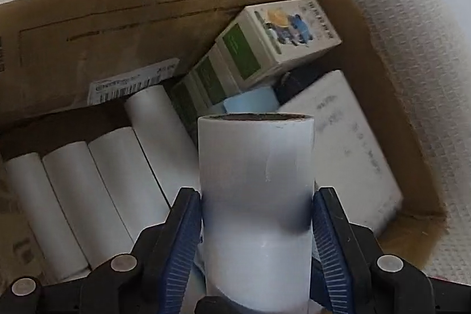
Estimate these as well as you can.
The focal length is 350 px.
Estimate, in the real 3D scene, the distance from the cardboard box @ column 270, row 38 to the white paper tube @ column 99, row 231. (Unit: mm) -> 195 mm
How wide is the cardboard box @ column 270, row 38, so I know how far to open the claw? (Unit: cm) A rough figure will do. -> 5 cm
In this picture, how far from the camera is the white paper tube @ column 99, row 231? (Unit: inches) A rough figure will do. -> 9 in
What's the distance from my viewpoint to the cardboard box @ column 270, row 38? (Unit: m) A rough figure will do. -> 0.23 m
